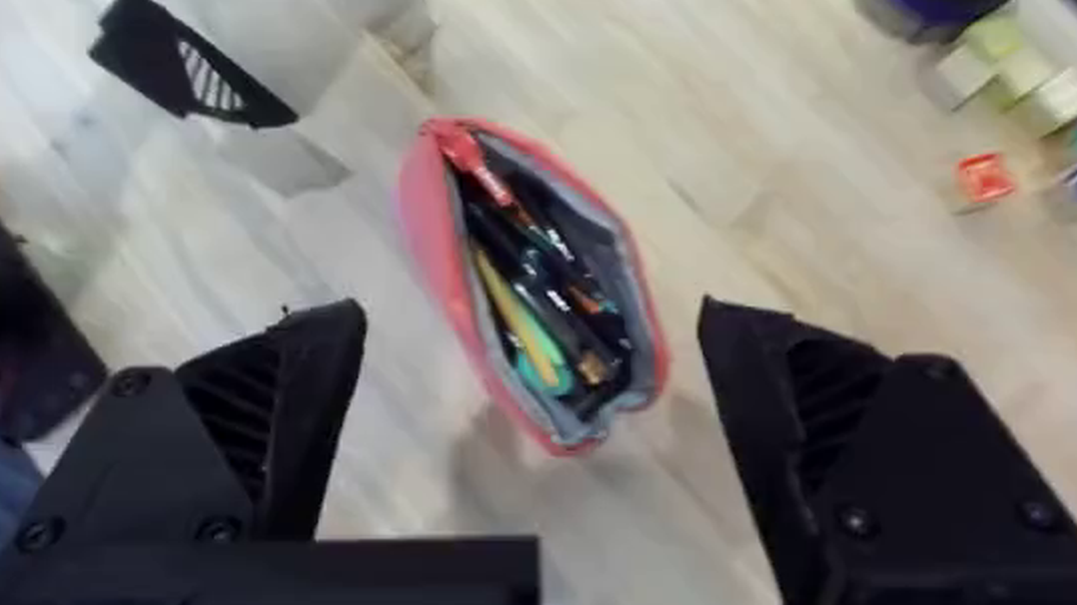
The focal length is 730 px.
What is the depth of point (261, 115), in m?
0.408
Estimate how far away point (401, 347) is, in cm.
49.4
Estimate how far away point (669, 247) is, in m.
0.504
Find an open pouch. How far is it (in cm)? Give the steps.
Position in the image: (539, 295)
Edge pixels: (443, 117), (620, 412)
Apparent size = √((620 - 443)² + (412 - 117)²) = 344 px
Physical size ≈ 20.8 cm
Depth = focal length × physical size / apparent size = 730 × 20.8 / 344 = 44.1 cm
